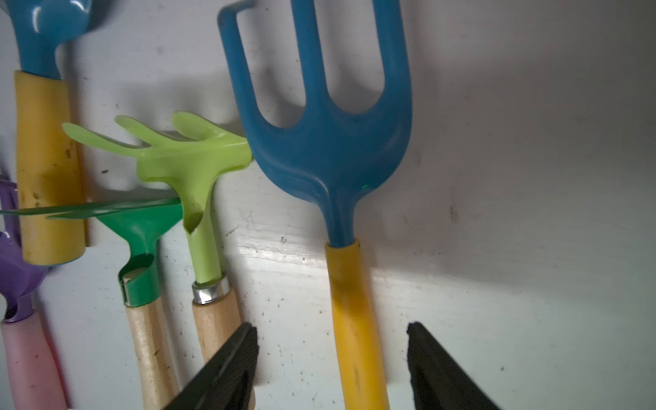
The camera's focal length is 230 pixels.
The gripper's remaining advance to be level with the yellow handle is 15 mm.
The left/right gap between the gripper fingers and the yellow handle measures 13 mm right.
